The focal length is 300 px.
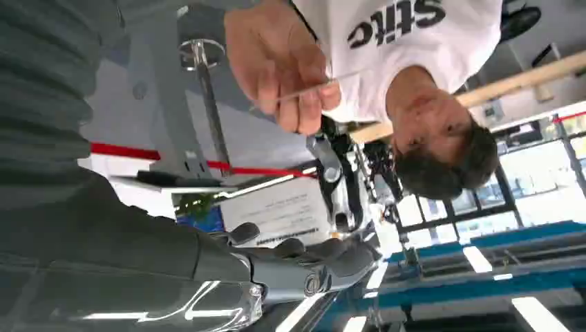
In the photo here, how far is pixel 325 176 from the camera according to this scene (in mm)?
1785

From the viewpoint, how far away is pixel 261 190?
8959mm

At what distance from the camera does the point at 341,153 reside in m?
2.032

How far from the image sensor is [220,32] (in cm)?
200.5

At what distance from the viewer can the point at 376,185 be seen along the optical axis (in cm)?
452.4
